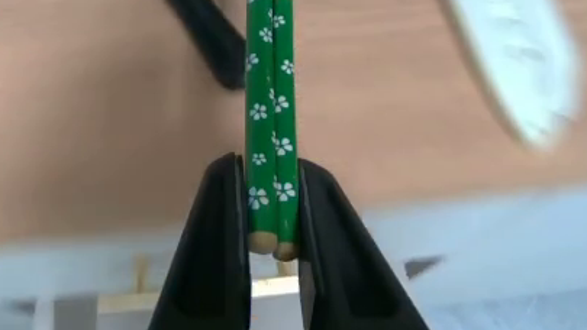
Input: The point at (71, 271) or the point at (351, 138): which one is farther away from the camera?
Output: The point at (71, 271).
Input: Determine whether the white blade-like utensil @ (496, 20) is positioned farther from the camera than the point at (118, 281).
Output: No.
Input: Now find how far the point at (118, 281) is from the point at (184, 155). Roughly is fine.
Output: Around 16 centimetres.
Input: 9 centimetres: is the point at (184, 155) farther than that from the camera?
Output: Yes.
